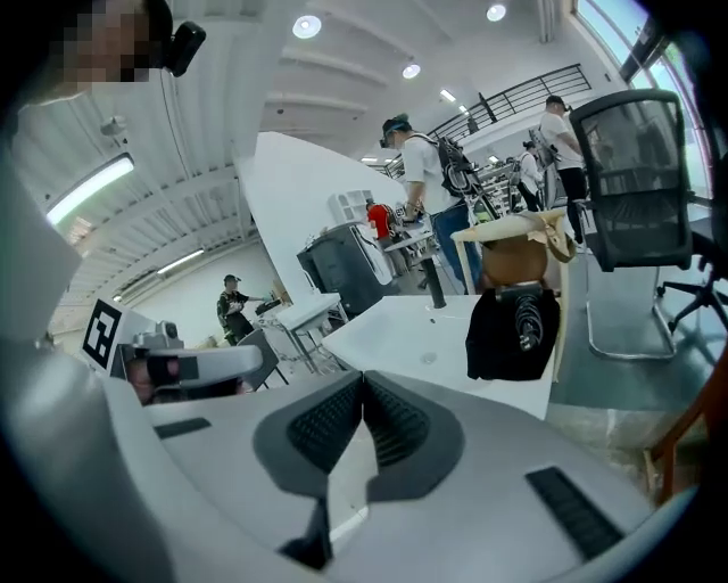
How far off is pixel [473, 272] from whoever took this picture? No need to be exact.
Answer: Approx. 1.1 meters
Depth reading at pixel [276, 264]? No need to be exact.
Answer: Approx. 1.9 meters
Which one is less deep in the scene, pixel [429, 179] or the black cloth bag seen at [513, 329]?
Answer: The black cloth bag seen at [513, 329]
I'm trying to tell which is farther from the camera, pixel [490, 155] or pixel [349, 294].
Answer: Pixel [490, 155]
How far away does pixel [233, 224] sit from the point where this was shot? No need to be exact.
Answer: Approx. 3.3 meters
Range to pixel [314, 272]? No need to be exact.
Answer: Approx. 2.1 meters
